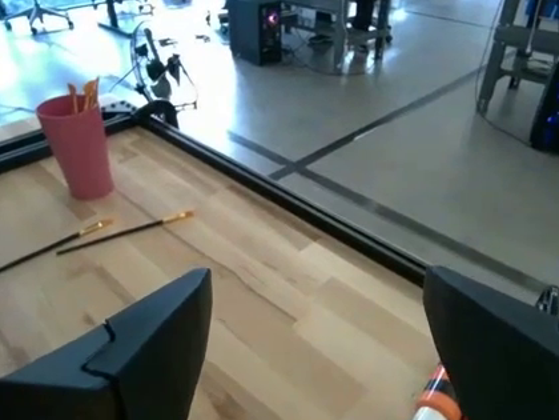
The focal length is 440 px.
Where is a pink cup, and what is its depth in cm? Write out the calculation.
Pixel: (75, 134)
Edge pixels: (60, 96), (104, 195)
Apparent size = √((104 − 60)² + (195 − 96)²) = 108 px
Real size ≈ 14.3 cm
Distance = focal length × real size ÷ apparent size = 440 × 14.3 ÷ 108 = 58.3 cm
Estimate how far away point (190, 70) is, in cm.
348.2
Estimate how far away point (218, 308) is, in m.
0.454
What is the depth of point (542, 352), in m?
0.066
